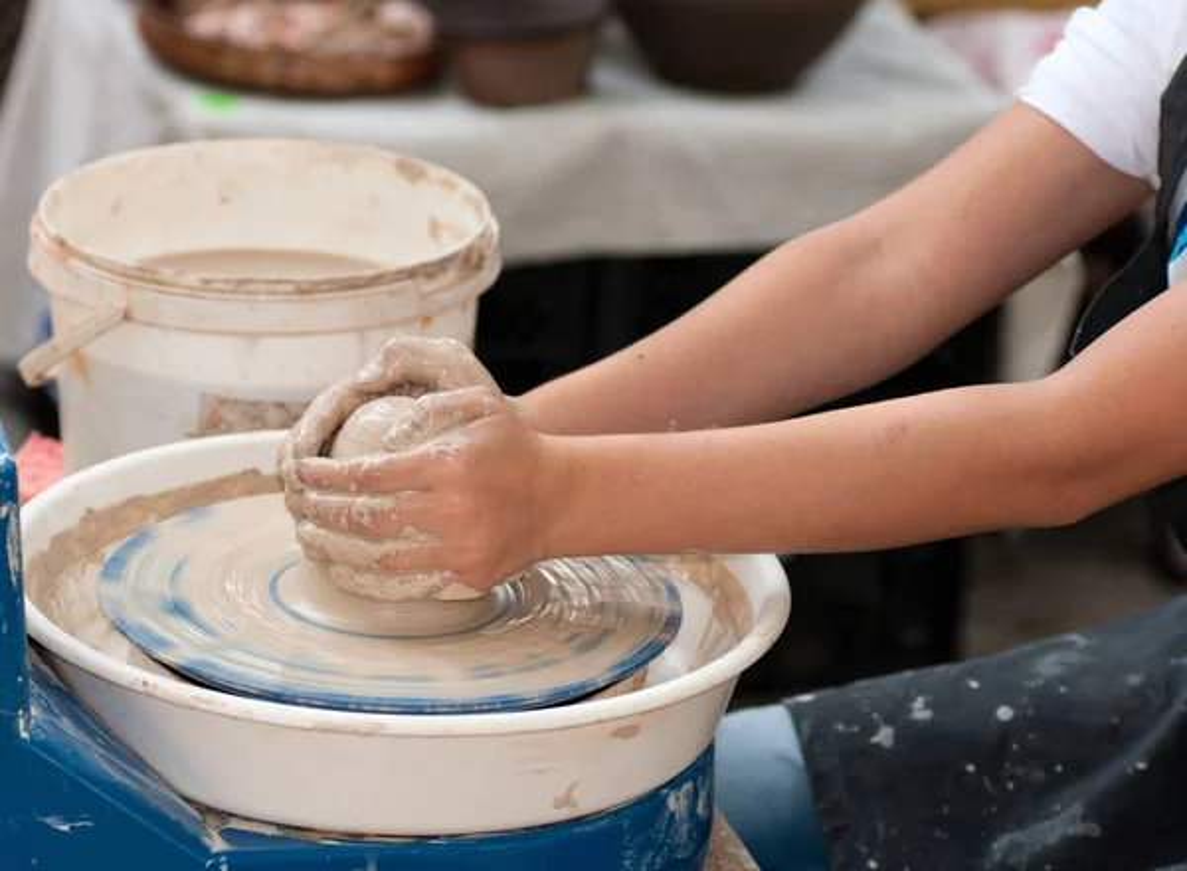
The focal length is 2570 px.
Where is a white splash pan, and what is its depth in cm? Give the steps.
Position in the image: (378, 749)
Endpoints: (34, 636), (705, 749)
Size in the image = √((705 − 34)² + (749 − 636)²) = 680 px
Real size ≈ 32.8 cm
Distance = focal length × real size / size in the image = 2570 × 32.8 / 680 = 124.0 cm
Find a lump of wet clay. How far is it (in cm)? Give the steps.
Position in the image: (374, 580)
Endpoints: (363, 406), (400, 600)
Size in the image = √((400 − 363)² + (600 − 406)²) = 197 px
Real size ≈ 10.2 cm
Distance = focal length × real size / size in the image = 2570 × 10.2 / 197 = 133.1 cm
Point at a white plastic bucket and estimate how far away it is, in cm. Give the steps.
Position in the image: (240, 299)
Endpoints: (22, 363), (489, 216)
Size in the image = √((489 − 22)² + (363 − 216)²) = 490 px
Real size ≈ 30.2 cm
Distance = focal length × real size / size in the image = 2570 × 30.2 / 490 = 158.4 cm
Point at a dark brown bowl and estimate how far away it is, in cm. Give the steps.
Position in the image: (525, 66)
Endpoints: (457, 74), (592, 60)
Size in the image = √((592 − 457)² + (74 − 60)²) = 136 px
Real size ≈ 13.0 cm
Distance = focal length × real size / size in the image = 2570 × 13.0 / 136 = 245.7 cm
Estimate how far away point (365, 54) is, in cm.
249.3
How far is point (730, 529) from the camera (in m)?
1.299
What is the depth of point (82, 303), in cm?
155.5
